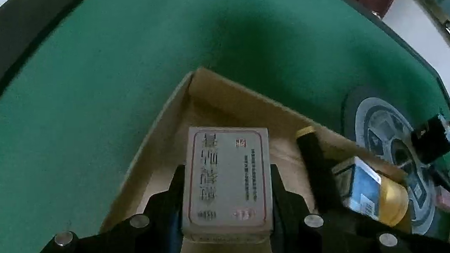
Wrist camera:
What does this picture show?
It shows a gripper holding a small pale box with printed characters over an open cardboard box.
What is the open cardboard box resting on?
The open cardboard box is on a green surface.
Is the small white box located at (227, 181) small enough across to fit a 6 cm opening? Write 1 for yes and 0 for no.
1
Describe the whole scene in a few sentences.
A black gripper holds a pale box with dark Chinese-style writing above or inside an open cardboard box. The cardboard box sits on a green surface and also has a blue and white carton and a dark cylindrical item with a yellowish end near its right side. A grey, round, wheel-like object is off to the right.
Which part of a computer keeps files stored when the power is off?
The hard drive or SSD
